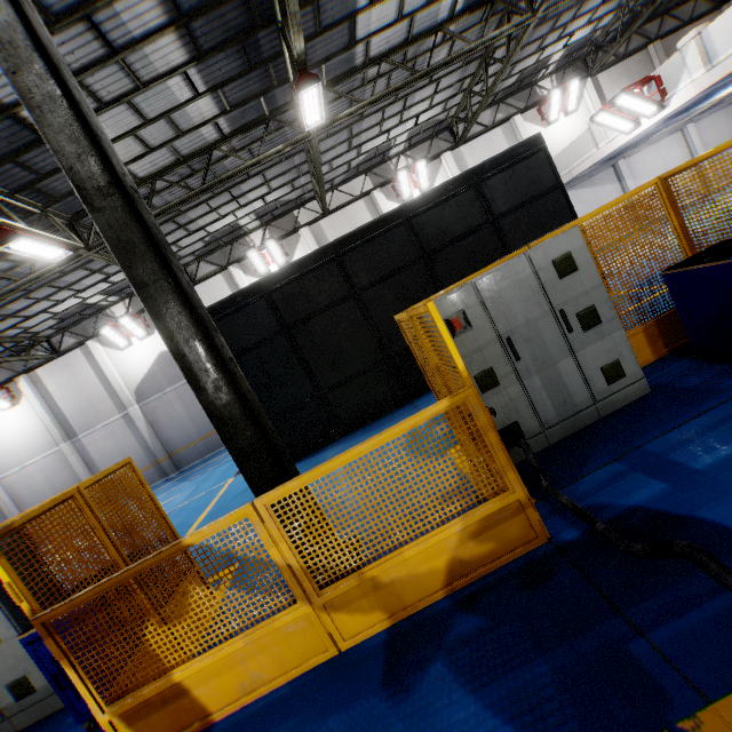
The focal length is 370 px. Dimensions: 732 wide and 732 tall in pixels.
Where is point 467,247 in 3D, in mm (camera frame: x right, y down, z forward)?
(2597, -3037, 9391)

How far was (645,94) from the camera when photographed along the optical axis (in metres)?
12.6

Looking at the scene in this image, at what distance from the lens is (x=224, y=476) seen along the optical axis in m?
12.5

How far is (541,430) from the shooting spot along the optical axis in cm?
438

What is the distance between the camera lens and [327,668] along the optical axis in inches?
118

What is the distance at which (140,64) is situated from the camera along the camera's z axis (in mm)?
7531

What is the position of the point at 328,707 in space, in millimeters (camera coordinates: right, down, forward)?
(-272, 2496, 2676)

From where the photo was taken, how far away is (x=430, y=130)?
709 inches

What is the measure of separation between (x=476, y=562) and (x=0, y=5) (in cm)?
659

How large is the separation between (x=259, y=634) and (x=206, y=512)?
7.15 metres

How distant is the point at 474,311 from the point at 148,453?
793 inches

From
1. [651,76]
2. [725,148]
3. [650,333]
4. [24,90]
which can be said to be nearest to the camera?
[24,90]

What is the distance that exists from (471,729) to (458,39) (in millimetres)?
15037

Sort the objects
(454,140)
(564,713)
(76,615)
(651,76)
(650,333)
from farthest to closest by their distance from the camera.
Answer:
(454,140), (651,76), (650,333), (76,615), (564,713)

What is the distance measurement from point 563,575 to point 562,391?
7.30 ft

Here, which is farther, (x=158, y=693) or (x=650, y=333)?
(x=650, y=333)

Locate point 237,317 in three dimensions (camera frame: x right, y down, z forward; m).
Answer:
(-3.24, -1.23, 9.23)

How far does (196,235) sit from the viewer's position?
1599 cm

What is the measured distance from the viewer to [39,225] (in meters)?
9.27

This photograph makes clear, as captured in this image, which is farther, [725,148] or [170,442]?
[170,442]

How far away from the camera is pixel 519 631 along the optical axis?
2500 mm

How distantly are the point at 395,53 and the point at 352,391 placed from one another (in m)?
10.2

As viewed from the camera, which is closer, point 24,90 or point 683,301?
point 24,90
